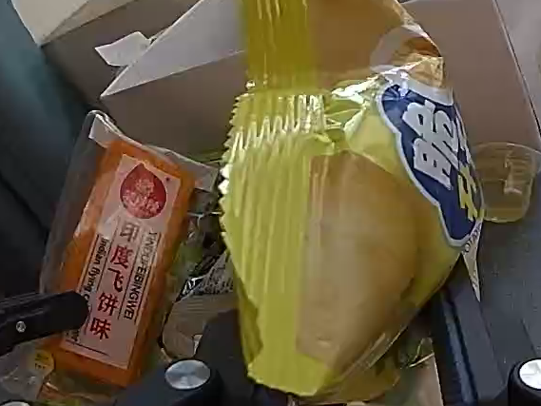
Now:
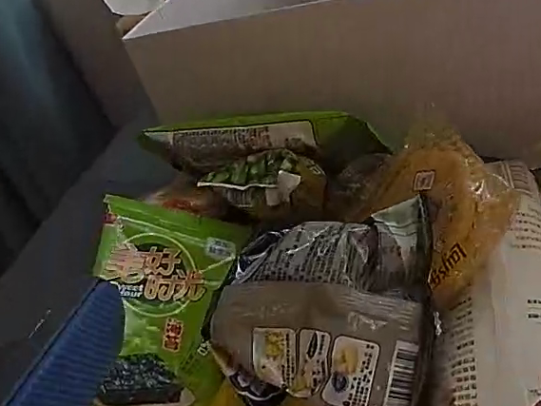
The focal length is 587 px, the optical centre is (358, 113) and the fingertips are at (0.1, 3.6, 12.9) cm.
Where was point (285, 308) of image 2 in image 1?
[218, 318]
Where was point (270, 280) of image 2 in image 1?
[205, 295]
